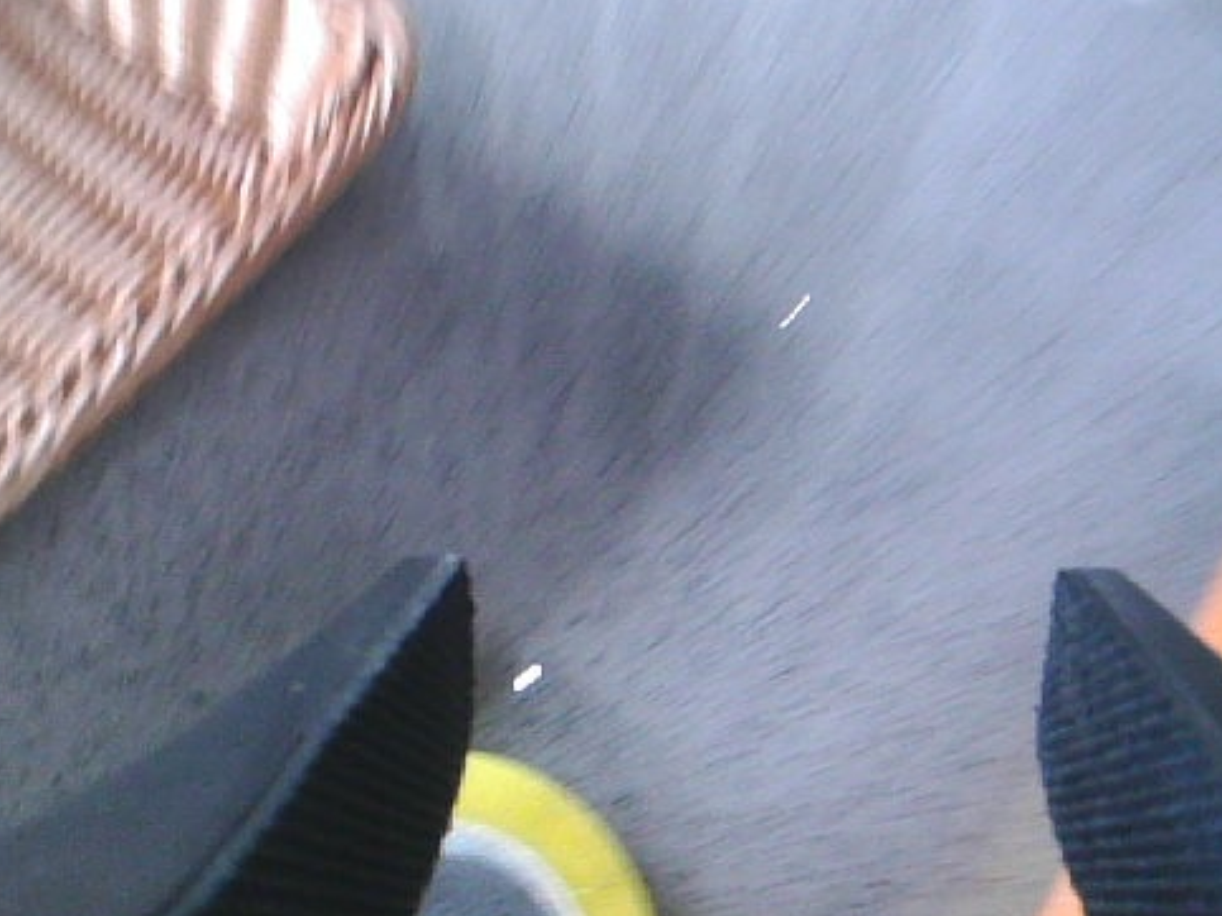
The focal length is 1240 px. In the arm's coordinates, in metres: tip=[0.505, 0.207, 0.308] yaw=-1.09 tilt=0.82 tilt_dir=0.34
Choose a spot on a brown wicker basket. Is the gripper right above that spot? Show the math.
Brown wicker basket: pixel (180, 74)
Going straight down, the gripper lands at: (666, 859)
Gap right in the picture ~ -0.150 m
Gap up in the picture ~ 0.220 m
Picture right, in the arm's axes = (cos(yaw), sin(yaw)) = (cos(-1.09), sin(-1.09)) = (0.462, -0.887)
Picture up, in the arm's axes = (-sin(yaw), cos(yaw)) = (0.887, 0.462)
Move = gap right * picture right + gap up * picture up = -0.150 * (0.462, -0.887) + 0.220 * (0.887, 0.462) = (0.126, 0.235) m
Goal = tip + move = (0.505, 0.207) + (0.126, 0.235) = (0.631, 0.442) m
Distance to move = sqrt(0.126**2 + 0.235**2) = 0.267 m
Lined up (within 0.02 m)? 0.267 >= 0.02, so no
